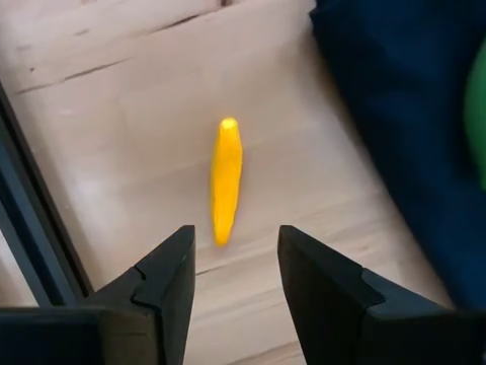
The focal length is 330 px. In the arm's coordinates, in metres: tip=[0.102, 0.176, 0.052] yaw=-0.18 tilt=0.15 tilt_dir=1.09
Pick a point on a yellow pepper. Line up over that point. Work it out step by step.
Yellow pepper: at (227, 157)
Spot straight below the gripper: (227, 198)
Error right in the picture ≈ 0.000 m
Error up in the picture ≈ 0.021 m
Picture right, in the arm's axes = (cos(yaw), sin(yaw)) = (cos(-0.18), sin(-0.18)) = (0.984, -0.179)
Picture up, in the arm's axes = (-sin(yaw), cos(yaw)) = (0.179, 0.984)
Move = error right × picture right + error up × picture up = 0.000 × (0.984, -0.179) + 0.021 × (0.179, 0.984) = (0.004, 0.021) m
Goal = tip + move = (0.102, 0.176) + (0.004, 0.021) = (0.106, 0.197) m
Distance to move = √(0.004² + 0.021²) = 0.021 m
Lined up already (within 0.02 m)? 0.021 ≥ 0.02, so no
